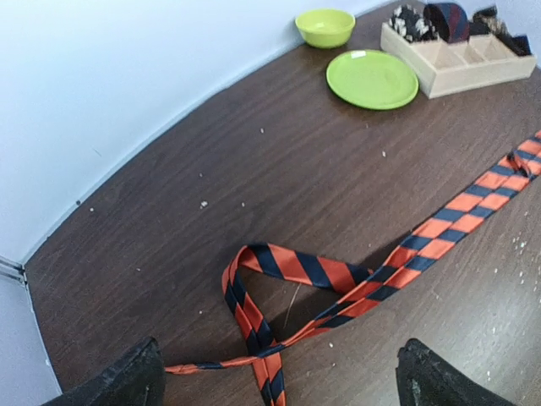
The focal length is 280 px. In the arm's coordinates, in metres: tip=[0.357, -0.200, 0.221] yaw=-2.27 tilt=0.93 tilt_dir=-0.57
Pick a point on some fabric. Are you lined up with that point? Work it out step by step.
Fabric: at (365, 288)
Where the gripper would land, going straight down: (312, 353)
Gap right in the image ≈ 0.057 m
Gap up in the image ≈ 0.065 m
Image right, in the arm's axes = (cos(yaw), sin(yaw)) = (cos(-2.27), sin(-2.27)) = (-0.644, -0.765)
Image up, in the arm's axes = (-sin(yaw), cos(yaw)) = (0.765, -0.644)
Move = gap right * image right + gap up * image up = 0.057 * (-0.644, -0.765) + 0.065 * (0.765, -0.644) = (0.013, -0.085) m
Target = tip + move = (0.357, -0.200) + (0.013, -0.085) = (0.370, -0.285) m
Distance to move = sqrt(0.013^2 + (-0.085)^2) = 0.086 m
Lined up (within 0.02 m)? 0.086 >= 0.02, so no
